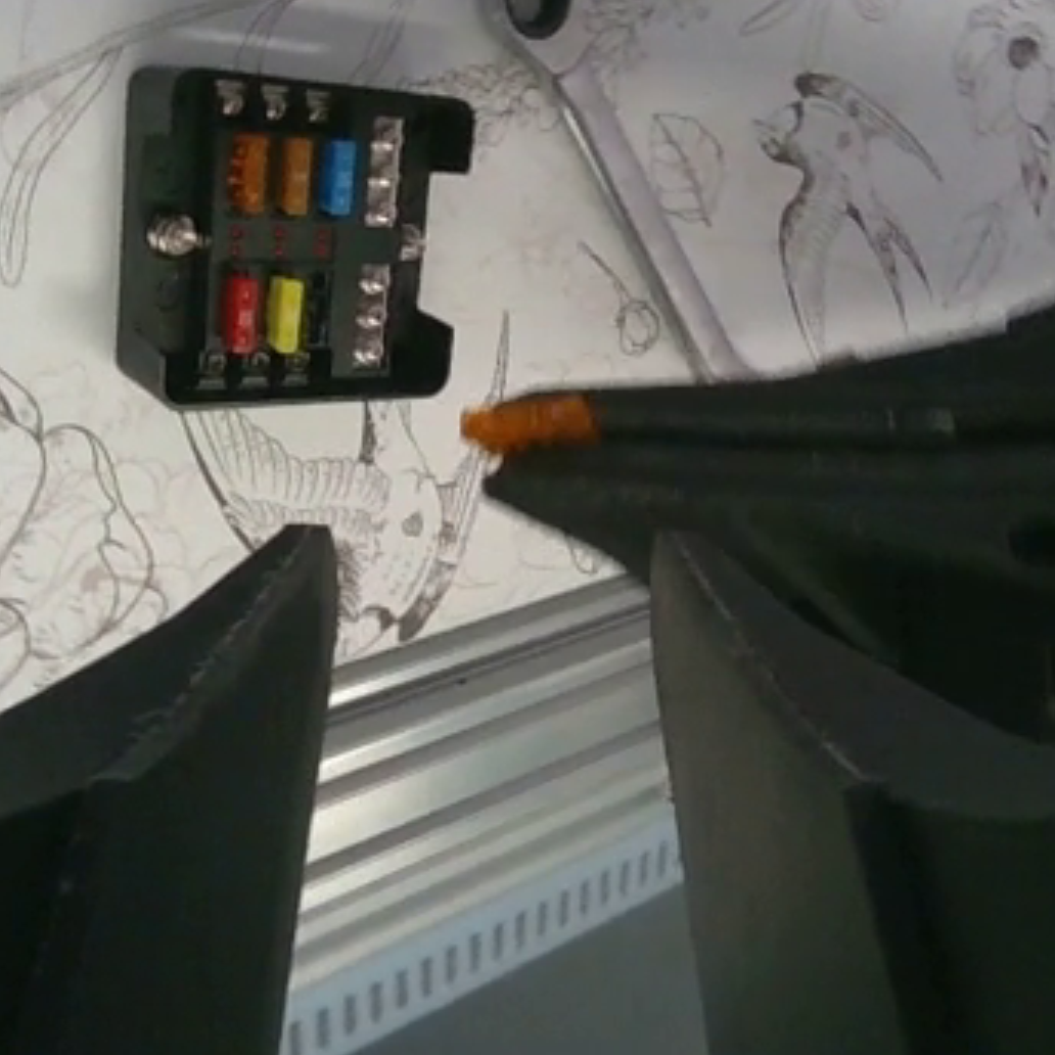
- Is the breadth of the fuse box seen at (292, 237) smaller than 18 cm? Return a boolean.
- True
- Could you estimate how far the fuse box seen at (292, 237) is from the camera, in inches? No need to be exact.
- 13 in
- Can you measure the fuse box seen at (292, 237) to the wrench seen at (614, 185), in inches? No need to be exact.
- 5 in
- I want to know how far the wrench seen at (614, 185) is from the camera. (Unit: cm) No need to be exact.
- 41 cm
